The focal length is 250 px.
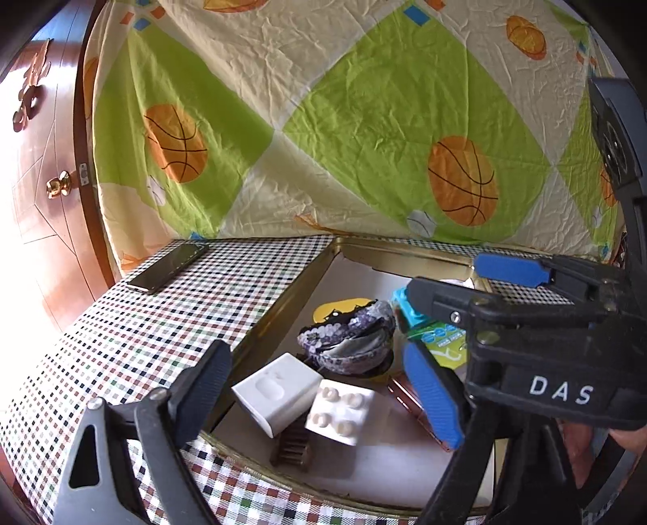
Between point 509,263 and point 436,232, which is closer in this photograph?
point 509,263

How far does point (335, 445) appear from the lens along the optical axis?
0.432 ft

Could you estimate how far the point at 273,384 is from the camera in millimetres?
135

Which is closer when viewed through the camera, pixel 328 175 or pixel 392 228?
pixel 328 175

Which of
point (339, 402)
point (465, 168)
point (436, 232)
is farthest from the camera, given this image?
point (436, 232)

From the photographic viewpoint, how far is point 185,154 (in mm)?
355

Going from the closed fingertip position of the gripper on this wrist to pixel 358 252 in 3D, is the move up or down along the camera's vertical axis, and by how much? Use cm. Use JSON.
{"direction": "up", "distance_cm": 6.7}

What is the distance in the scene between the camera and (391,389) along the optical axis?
16.5 cm

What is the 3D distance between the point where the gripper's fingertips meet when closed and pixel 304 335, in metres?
0.042

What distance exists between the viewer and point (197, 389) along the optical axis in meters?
0.075

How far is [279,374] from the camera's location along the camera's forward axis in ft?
0.467

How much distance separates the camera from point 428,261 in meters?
0.297

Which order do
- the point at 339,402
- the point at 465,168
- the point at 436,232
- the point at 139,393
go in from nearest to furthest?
the point at 339,402 < the point at 139,393 < the point at 465,168 < the point at 436,232

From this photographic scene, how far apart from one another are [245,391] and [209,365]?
54 millimetres

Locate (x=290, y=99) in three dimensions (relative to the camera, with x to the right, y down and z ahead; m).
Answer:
(-0.040, -0.273, 0.310)

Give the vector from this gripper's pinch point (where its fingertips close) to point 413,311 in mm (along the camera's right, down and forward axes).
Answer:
(67, -10, 29)

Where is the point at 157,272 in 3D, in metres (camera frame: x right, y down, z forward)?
(-0.255, -0.005, 0.340)

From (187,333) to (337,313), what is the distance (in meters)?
0.163

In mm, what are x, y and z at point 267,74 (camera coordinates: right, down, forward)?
(-76, -315, 286)

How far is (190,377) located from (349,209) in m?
0.390

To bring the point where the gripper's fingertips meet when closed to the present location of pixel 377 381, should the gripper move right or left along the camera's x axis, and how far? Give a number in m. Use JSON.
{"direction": "right", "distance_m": 0.046}

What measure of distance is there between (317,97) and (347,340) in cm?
34.6

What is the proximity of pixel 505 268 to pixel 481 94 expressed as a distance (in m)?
0.364

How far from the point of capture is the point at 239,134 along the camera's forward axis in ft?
1.148

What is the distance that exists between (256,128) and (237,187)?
4.33 inches

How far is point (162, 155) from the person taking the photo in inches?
13.48
